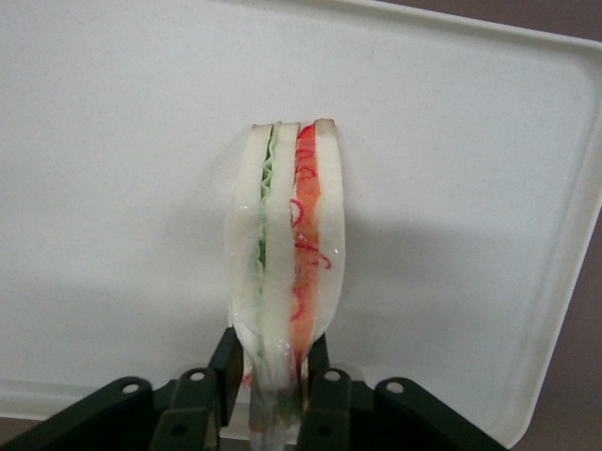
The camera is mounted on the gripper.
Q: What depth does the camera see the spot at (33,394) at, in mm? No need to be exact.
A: ~232 mm.
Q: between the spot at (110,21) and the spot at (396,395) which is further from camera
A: The spot at (110,21).
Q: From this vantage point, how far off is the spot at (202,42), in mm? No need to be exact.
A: ~192 mm.
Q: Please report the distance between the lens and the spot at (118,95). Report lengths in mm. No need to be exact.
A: ~196 mm.
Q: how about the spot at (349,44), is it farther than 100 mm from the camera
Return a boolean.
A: True
